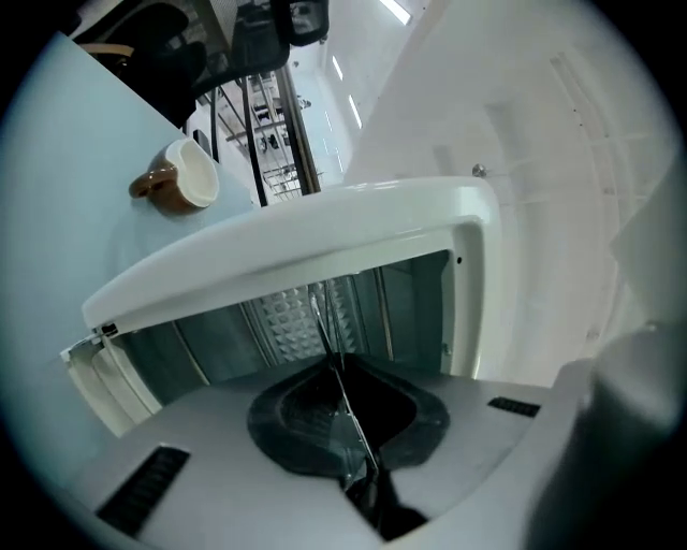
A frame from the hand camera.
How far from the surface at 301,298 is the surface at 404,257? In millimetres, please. 266 millimeters
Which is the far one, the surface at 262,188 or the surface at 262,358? the surface at 262,188
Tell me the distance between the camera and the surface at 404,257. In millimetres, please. 64 millimeters
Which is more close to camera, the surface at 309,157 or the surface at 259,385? the surface at 259,385
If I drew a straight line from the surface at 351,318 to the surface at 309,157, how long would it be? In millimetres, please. 639 millimeters
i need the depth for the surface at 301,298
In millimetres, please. 304 millimeters
